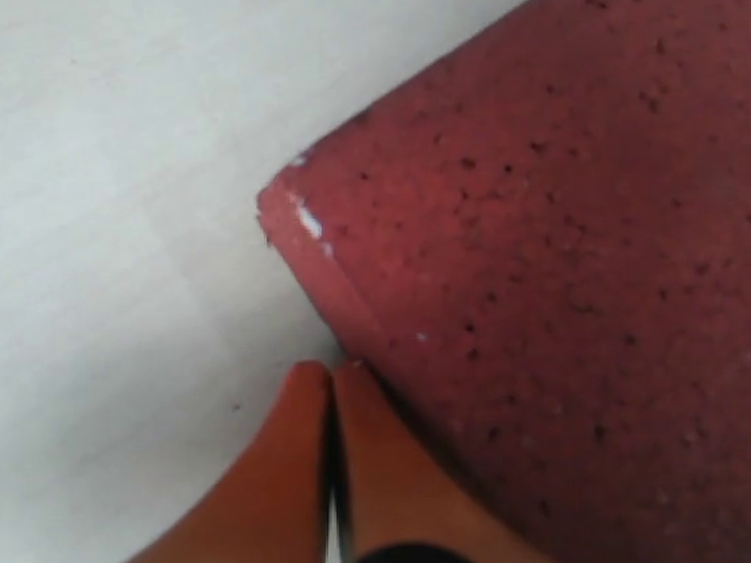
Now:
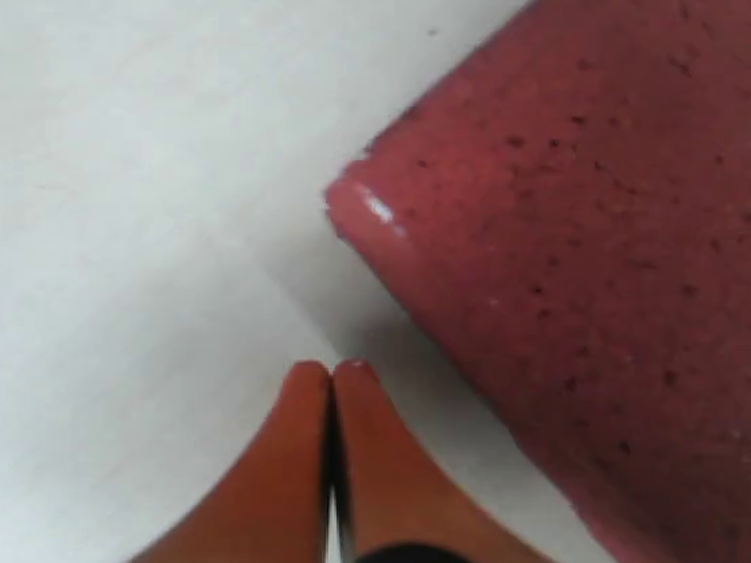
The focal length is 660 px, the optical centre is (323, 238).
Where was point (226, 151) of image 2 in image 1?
[260, 53]
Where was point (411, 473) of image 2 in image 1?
on the gripper
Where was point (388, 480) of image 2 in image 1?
on the gripper
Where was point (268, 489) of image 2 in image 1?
on the gripper
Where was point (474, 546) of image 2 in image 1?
on the gripper
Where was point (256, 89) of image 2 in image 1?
out of view
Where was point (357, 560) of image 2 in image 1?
on the gripper
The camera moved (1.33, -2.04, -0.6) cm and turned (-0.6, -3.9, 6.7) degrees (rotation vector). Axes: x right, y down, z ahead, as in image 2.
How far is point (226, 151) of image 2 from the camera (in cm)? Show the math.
In image 1: (260, 53)
Lens distortion: small
Without the rotation = (260, 53) rotated by (0.6, 3.9, -6.7) degrees = (283, 53)
Parallax in y = 53 - 151 = -98 px
Pixels from centre = 53 - 238 = -185 px
Depth = (focal length × move down - pixels from centre × move ahead) / parallax = (660 × (-2.04) - (-185) × (-0.6)) / (-98) = (-1346.4 - 111) / (-98) = -1457.4 / (-98) = 14.9 cm
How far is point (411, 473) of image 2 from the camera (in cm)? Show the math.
In image 1: it moves with the camera, so can't triangulate
Depth ≈ 8.0 cm
